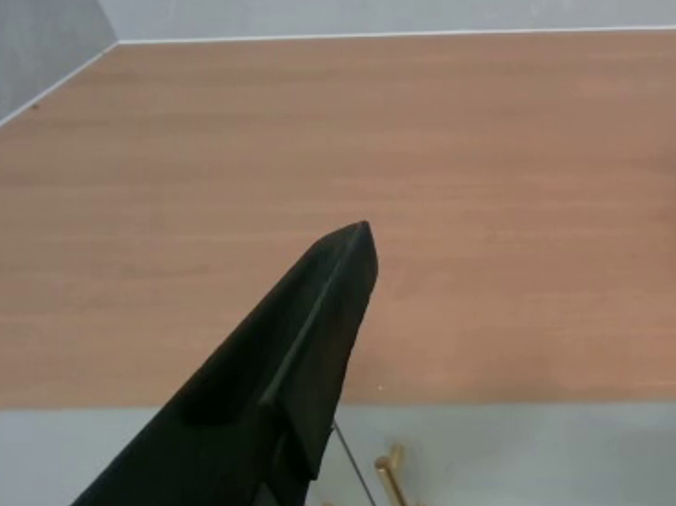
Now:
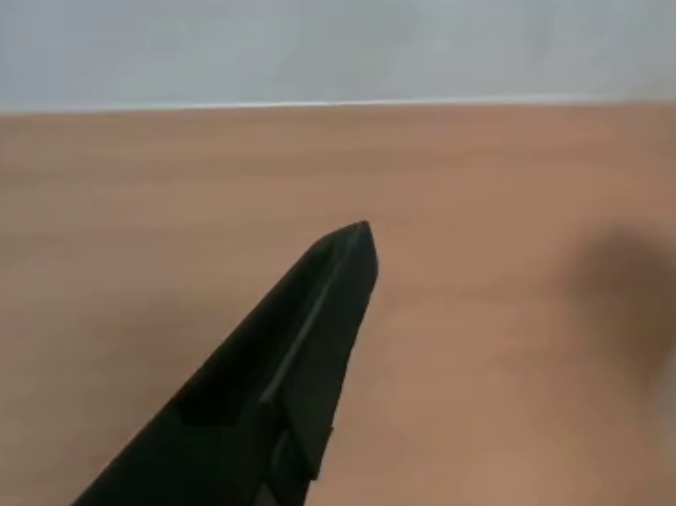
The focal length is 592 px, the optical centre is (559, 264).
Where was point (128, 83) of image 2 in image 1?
[315, 24]
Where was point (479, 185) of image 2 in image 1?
[626, 93]
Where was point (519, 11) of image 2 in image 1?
out of view
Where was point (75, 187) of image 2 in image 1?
[263, 95]
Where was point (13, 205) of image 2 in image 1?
[214, 106]
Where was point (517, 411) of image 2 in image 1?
[665, 262]
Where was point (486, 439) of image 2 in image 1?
[630, 282]
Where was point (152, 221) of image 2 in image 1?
[321, 116]
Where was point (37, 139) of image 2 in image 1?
[240, 69]
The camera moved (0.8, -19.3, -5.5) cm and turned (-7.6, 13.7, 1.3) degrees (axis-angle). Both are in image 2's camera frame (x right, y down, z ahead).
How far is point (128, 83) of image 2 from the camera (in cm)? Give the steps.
Same point in image 1: (315, 24)
Lens distortion: too large to triangulate
Depth by eye ≈ 70.0 cm
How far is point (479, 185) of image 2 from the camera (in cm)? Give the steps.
Same point in image 1: (626, 93)
Lens distortion: small
With the camera's turn undone = (626, 93) rotated by (7.6, -13.7, -1.3) degrees = (478, 3)
Parallax in y = 3 − 185 = -182 px
Pixels from centre = 3 − 264 = -261 px
Depth = (focal length × move down − pixels from centre × move ahead) / parallax = (592 × (-19.3) − (-261) × (-5.5)) / (-182) = (-11425.6 − 1435.5) / (-182) = -12861.1 / (-182) = 70.7 cm
